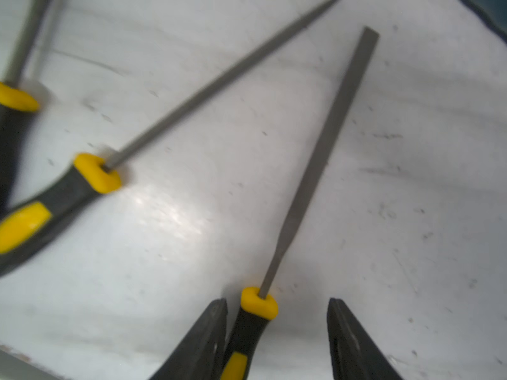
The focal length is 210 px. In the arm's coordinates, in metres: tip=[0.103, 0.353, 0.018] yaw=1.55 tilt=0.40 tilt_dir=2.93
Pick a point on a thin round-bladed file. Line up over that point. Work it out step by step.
Thin round-bladed file: at (195, 95)
Spot straight below the gripper: (279, 306)
Gap right in the image ≈ -0.036 m
Gap up in the image ≈ 0.087 m
Image right, in the arm's axes = (cos(yaw), sin(yaw)) = (cos(1.55), sin(1.55)) = (0.021, 1.000)
Image up, in the arm's axes = (-sin(yaw), cos(yaw)) = (-1.000, 0.021)
Move = gap right × image right + gap up × image up = -0.036 × (0.021, 1.000) + 0.087 × (-1.000, 0.021) = (-0.088, -0.034) m
Goal = tip + move = (0.103, 0.353) + (-0.088, -0.034) = (0.015, 0.319) m
Distance to move = √((-0.088)² + (-0.034)²) = 0.094 m
Lined up already (within 0.02 m)? 0.094 ≥ 0.02, so no
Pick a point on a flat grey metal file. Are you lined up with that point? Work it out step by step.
Flat grey metal file: at (314, 171)
Spot straight below the gripper: (279, 306)
Gap right in the image ≈ 0.015 m
Gap up in the image ≈ 0.058 m
Image right, in the arm's axes = (cos(yaw), sin(yaw)) = (cos(1.55), sin(1.55)) = (0.021, 1.000)
Image up, in the arm's axes = (-sin(yaw), cos(yaw)) = (-1.000, 0.021)
Move = gap right × image right + gap up × image up = 0.015 × (0.021, 1.000) + 0.058 × (-1.000, 0.021) = (-0.058, 0.016) m
Goal = tip + move = (0.103, 0.353) + (-0.058, 0.016) = (0.045, 0.369) m
Distance to move = √((-0.058)² + 0.016²) = 0.060 m
Lined up (within 0.02 m)? 0.060 ≥ 0.02, so no
